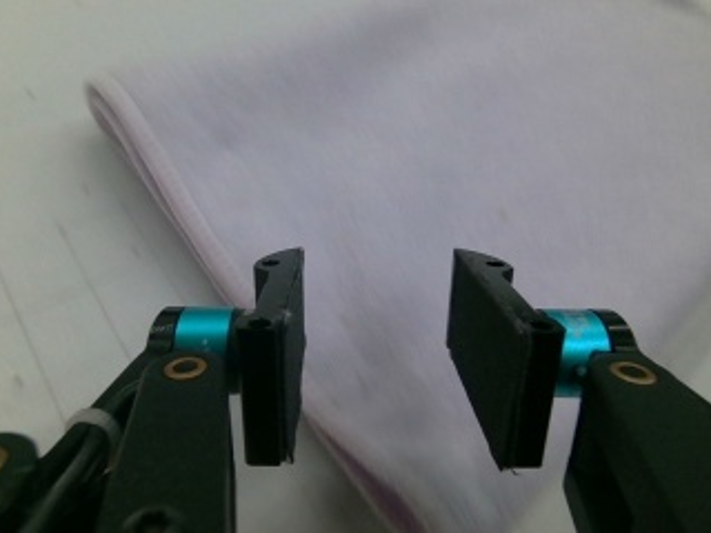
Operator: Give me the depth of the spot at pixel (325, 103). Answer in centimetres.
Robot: 21.0 centimetres.
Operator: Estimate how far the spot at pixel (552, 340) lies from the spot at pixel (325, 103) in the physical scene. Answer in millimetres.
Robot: 165 millimetres.
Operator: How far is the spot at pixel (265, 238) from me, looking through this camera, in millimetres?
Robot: 160 millimetres.
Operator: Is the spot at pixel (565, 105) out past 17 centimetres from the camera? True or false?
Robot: True.
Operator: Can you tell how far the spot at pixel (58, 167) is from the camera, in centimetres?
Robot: 15.9 centimetres.
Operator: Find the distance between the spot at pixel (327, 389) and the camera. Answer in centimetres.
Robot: 13.3 centimetres.
